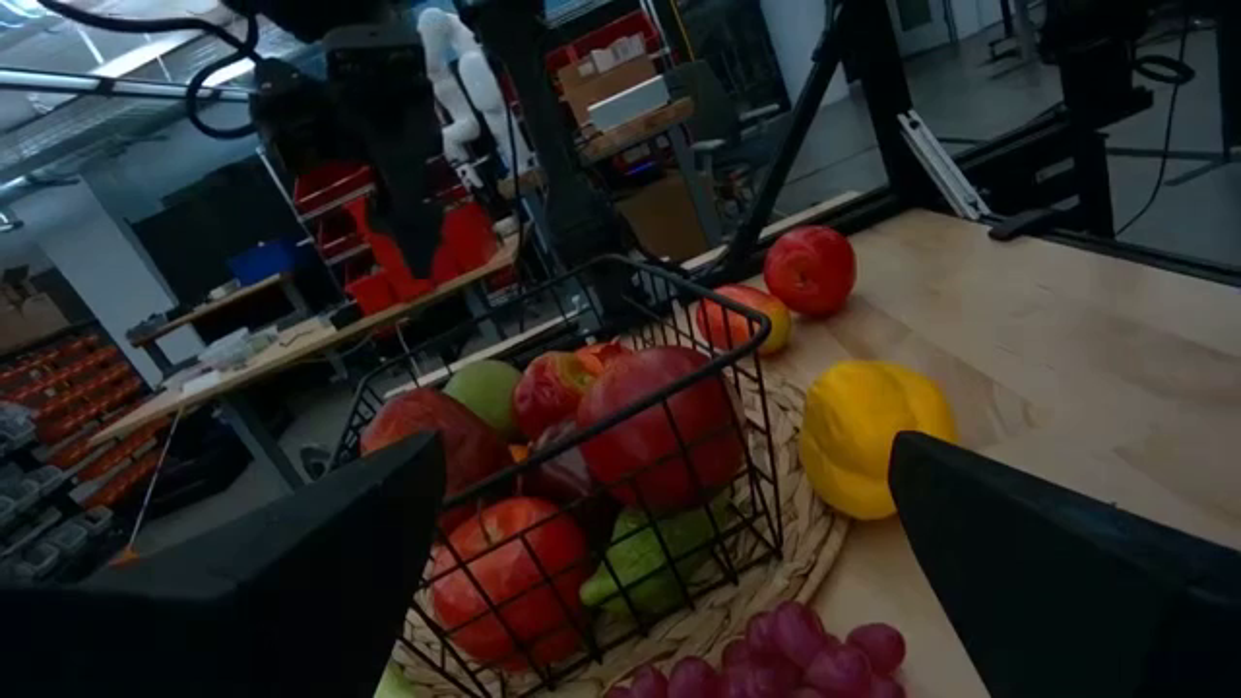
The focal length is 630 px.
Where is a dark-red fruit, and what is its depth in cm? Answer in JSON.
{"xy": [850, 669], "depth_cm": 21.3}
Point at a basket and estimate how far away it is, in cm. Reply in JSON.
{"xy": [757, 561], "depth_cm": 32.2}
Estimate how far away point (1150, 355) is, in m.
0.355
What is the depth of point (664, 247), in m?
2.838
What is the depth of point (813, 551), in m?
0.315
